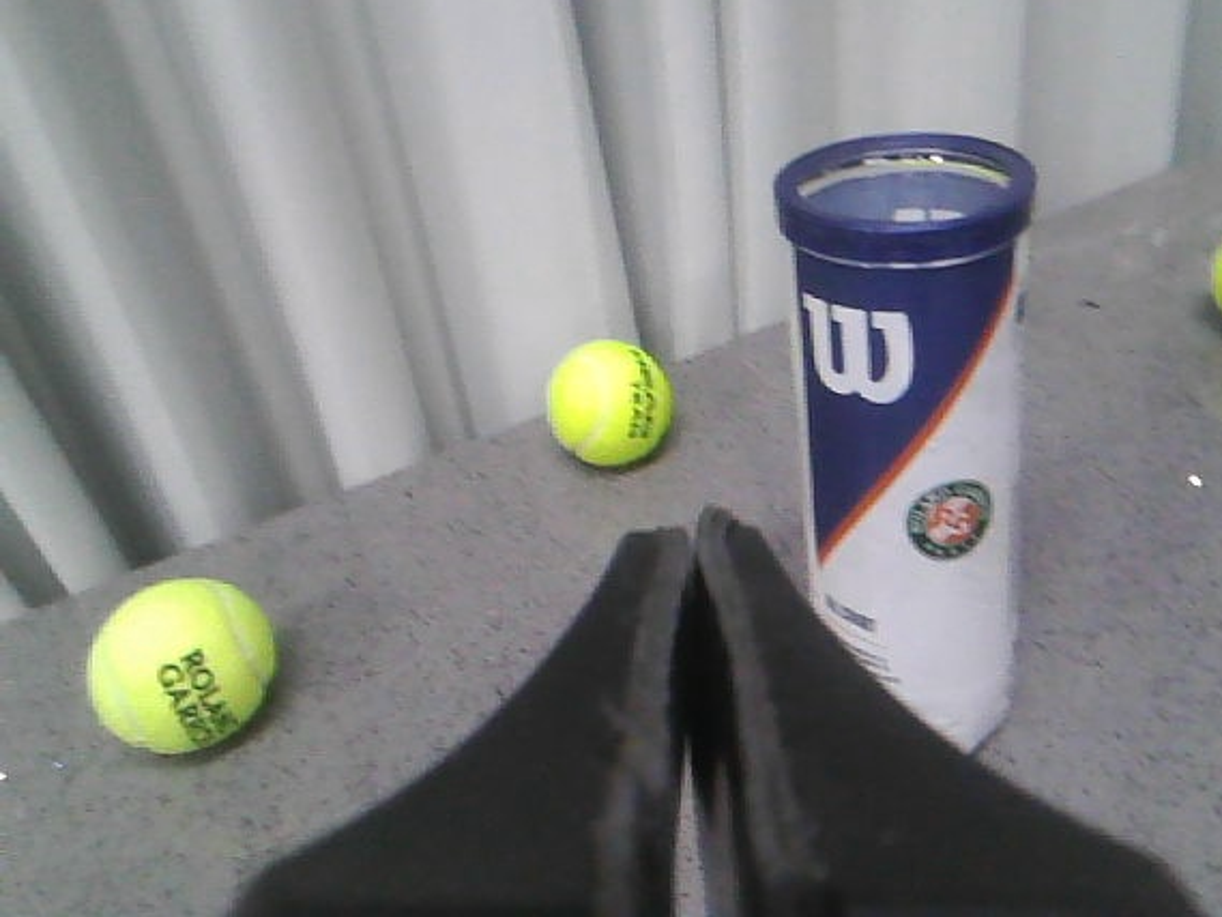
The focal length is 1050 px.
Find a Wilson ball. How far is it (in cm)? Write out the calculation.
Location: (183, 658)
Opposite edges: (181, 578), (181, 752)
Span in pixels = 752 - 578 = 174 px
Actual span ≈ 6.7 cm
Distance = focal length · actual span / span in pixels = 1050 · 6.7 / 174 = 40.4 cm
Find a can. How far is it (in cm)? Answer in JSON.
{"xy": [905, 224], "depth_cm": 28.3}
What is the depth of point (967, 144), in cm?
33.3
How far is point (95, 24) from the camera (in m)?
0.476
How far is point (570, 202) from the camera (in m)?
0.586
